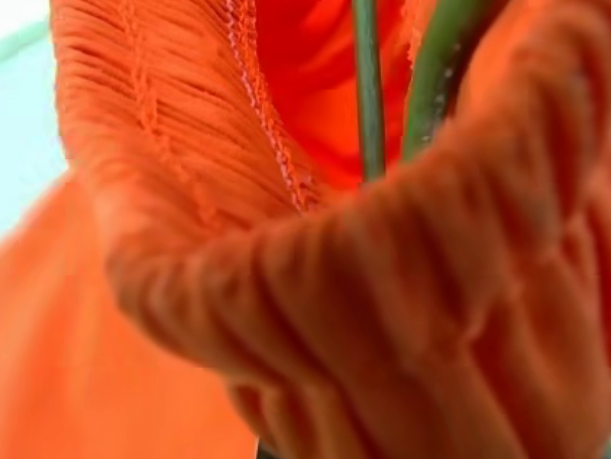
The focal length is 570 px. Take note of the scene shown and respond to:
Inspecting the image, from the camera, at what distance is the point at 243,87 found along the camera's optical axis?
0.561ft

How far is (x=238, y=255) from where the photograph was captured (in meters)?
0.087

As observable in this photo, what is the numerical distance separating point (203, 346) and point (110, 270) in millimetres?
23

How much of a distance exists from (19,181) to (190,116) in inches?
11.72

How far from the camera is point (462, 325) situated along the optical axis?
0.079 meters

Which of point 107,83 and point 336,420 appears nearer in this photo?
point 336,420

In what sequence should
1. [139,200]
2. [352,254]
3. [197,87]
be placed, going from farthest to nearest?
[197,87] → [139,200] → [352,254]

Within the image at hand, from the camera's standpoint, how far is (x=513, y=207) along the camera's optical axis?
0.257 feet

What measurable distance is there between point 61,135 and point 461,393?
4.32 inches

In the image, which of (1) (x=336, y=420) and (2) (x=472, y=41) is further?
(2) (x=472, y=41)

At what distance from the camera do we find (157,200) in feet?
0.390

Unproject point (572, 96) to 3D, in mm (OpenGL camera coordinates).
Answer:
(38, 19, -80)

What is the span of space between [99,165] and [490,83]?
3.19 inches

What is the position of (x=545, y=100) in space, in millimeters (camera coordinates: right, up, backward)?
(34, 19, -81)

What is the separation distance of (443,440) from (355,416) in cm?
1.3

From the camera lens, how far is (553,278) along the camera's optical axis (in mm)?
83

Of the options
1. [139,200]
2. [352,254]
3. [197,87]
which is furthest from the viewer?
[197,87]

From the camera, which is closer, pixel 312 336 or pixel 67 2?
pixel 312 336

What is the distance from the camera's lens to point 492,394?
8.3cm

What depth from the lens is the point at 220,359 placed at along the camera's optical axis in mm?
90

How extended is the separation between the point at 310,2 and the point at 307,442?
163 mm

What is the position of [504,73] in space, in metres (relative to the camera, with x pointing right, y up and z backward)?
(0.031, 0.024, -0.087)

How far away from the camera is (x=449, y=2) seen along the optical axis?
4.88 inches
